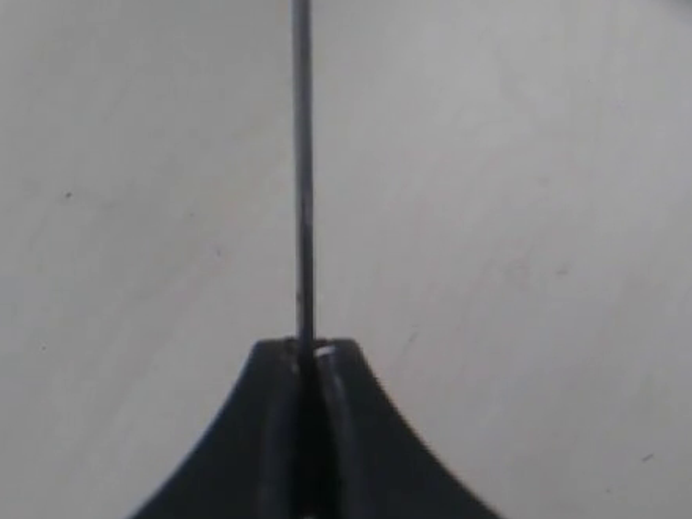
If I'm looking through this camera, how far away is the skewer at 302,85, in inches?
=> 10.6 inches
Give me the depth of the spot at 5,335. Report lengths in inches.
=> 11.3 inches
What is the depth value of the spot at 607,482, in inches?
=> 10.6 inches
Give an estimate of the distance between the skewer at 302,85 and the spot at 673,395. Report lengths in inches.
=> 6.3 inches
